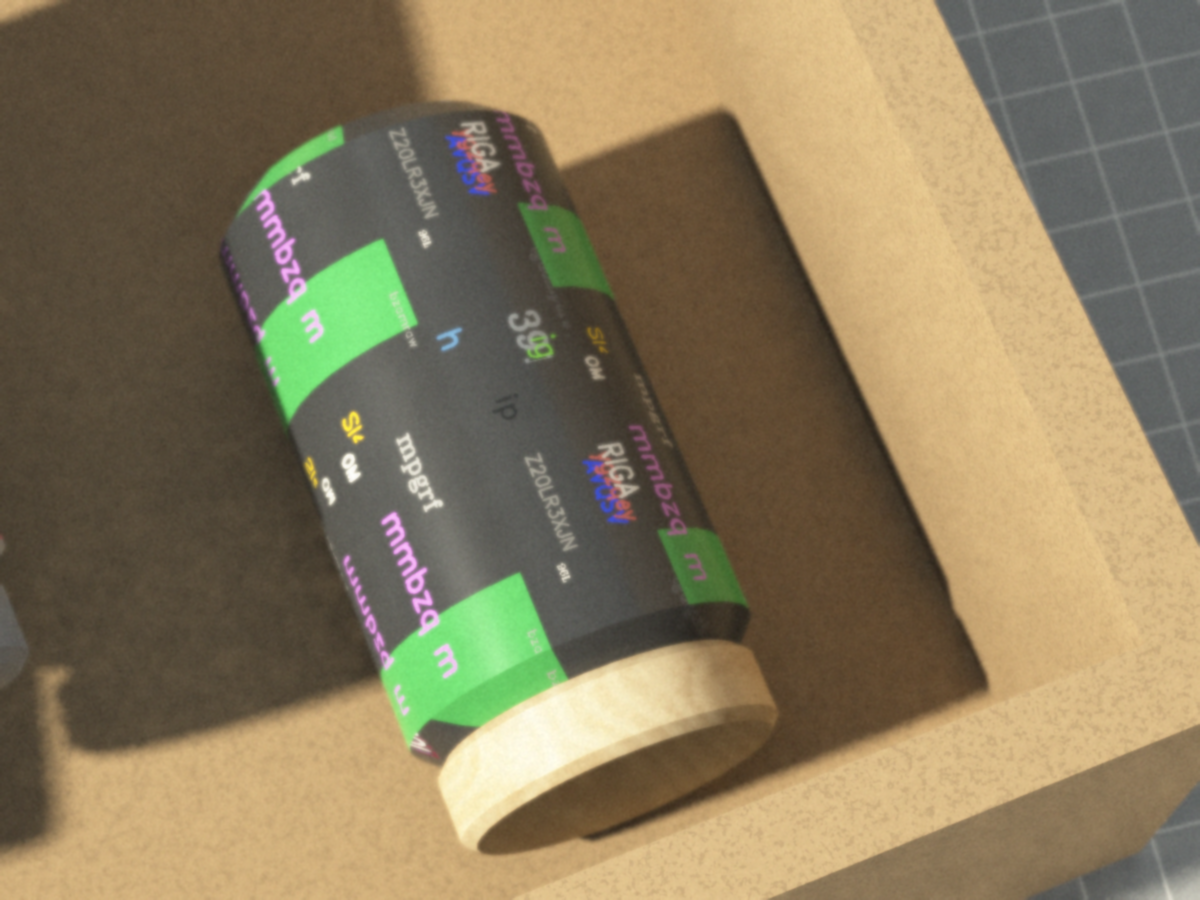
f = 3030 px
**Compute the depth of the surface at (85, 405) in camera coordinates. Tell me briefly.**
Depth: 57.7 centimeters.

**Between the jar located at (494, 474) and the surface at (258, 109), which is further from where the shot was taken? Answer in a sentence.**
The surface at (258, 109) is deeper.

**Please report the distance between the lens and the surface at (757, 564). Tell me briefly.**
Maybe 56.6 centimeters.

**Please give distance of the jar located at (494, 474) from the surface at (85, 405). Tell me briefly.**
Roughly 10.9 centimeters.

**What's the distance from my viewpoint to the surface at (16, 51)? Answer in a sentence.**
I'd say 60.1 centimeters.

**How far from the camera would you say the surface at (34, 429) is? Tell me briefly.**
57.6 centimeters or so.

